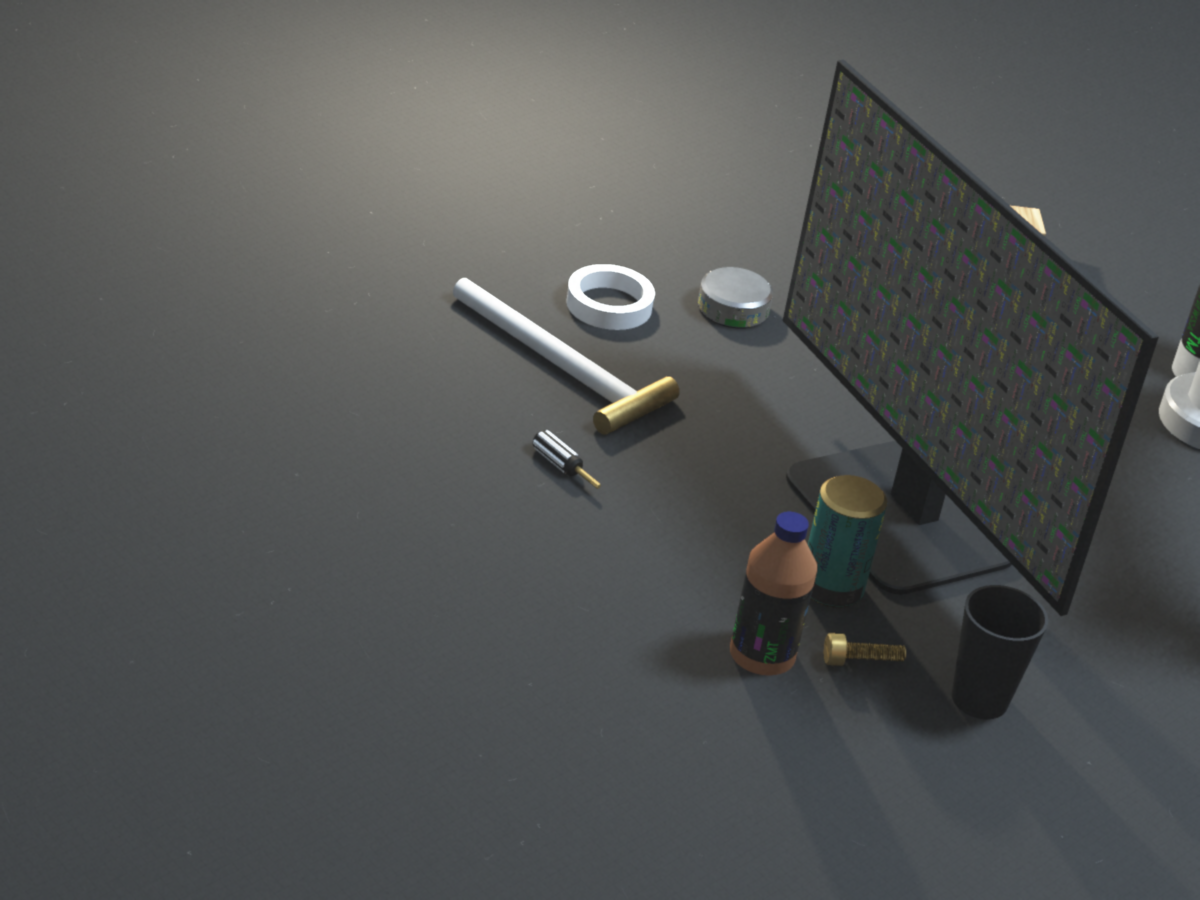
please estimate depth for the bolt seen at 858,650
7.3 ft

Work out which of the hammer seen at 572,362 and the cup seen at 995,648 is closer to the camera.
The cup

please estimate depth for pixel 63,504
7.4 ft

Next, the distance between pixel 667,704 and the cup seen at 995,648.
1.0 ft

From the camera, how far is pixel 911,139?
7.5 ft

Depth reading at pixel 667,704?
7.1 ft

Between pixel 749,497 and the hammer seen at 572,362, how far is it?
0.9 ft

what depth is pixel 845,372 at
8.1 ft

